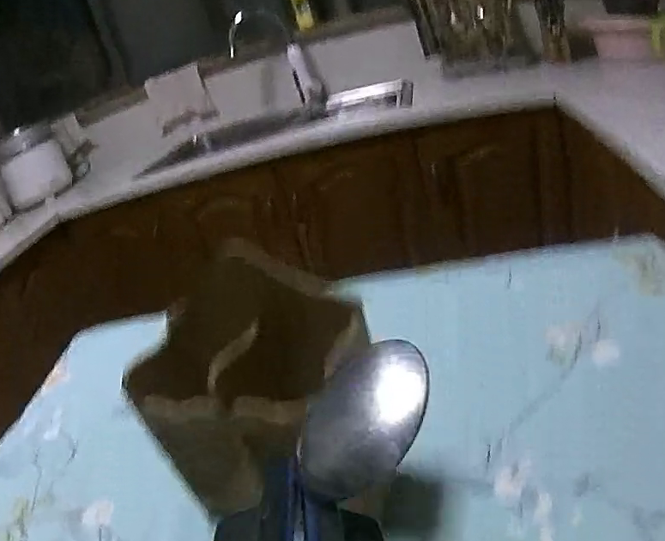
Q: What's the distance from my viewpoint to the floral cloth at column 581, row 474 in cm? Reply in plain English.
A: 30.8 cm.
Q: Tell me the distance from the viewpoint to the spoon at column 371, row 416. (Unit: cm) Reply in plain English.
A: The camera is 9.5 cm from the spoon at column 371, row 416.
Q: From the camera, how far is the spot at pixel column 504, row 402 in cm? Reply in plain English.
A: It's about 39.2 cm away.
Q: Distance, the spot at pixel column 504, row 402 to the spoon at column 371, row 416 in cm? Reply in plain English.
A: About 33.2 cm.
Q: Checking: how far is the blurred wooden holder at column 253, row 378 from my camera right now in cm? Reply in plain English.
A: 31.6 cm or so.
